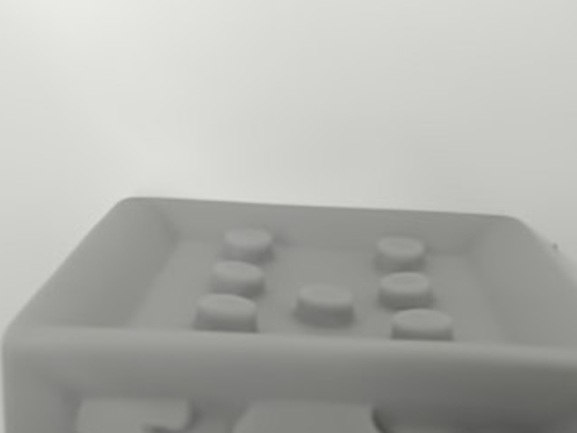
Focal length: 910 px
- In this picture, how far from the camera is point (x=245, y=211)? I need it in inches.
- 4.8in or so.
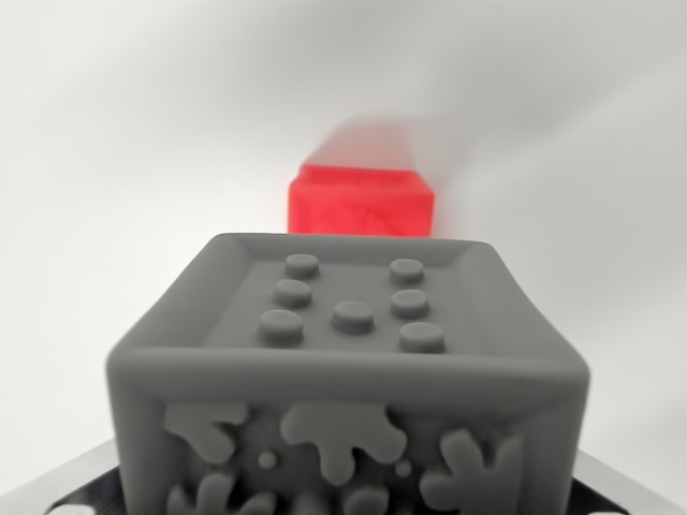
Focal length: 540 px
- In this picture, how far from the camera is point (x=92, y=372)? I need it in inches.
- 11.1in or so.
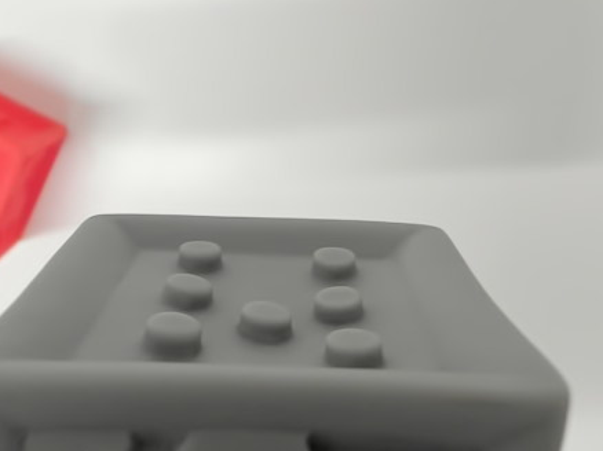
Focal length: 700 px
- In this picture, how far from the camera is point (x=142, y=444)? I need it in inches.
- 2.7in or so.
